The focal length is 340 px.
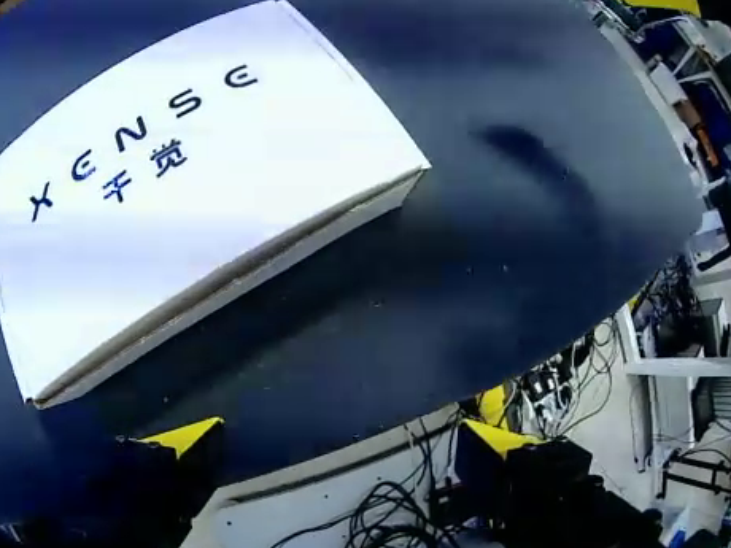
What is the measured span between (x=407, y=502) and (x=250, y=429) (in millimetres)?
828

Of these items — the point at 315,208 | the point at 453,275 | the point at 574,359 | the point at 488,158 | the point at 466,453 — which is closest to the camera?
the point at 466,453

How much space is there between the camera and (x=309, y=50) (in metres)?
0.13

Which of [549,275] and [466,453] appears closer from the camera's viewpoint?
[466,453]

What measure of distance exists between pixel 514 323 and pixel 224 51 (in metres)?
0.20

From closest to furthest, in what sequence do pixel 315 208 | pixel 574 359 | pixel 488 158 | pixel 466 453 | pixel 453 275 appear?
pixel 466 453 → pixel 315 208 → pixel 453 275 → pixel 488 158 → pixel 574 359

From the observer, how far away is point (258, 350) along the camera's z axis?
0.14 meters

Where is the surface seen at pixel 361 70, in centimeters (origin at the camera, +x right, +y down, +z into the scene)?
(0.0, -12.8, 18.4)

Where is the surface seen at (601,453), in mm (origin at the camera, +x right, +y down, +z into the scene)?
(1038, 730, 1022)

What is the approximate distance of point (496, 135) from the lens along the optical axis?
0.19 metres

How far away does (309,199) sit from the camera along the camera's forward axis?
0.387 ft

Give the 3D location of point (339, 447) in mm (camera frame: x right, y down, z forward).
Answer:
(-11, 80, 141)

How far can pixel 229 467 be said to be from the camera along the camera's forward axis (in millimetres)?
127

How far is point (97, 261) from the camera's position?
0.10 metres

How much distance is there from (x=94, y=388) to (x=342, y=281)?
0.451 ft

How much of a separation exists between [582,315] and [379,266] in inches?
5.50

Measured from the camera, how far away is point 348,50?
0.612 feet

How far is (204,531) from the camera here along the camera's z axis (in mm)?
648

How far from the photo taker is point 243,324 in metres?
0.14

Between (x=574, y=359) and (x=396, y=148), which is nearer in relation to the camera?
(x=396, y=148)

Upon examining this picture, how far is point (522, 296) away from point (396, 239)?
0.258ft

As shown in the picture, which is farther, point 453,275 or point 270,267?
point 453,275

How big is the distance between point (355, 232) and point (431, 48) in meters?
0.16
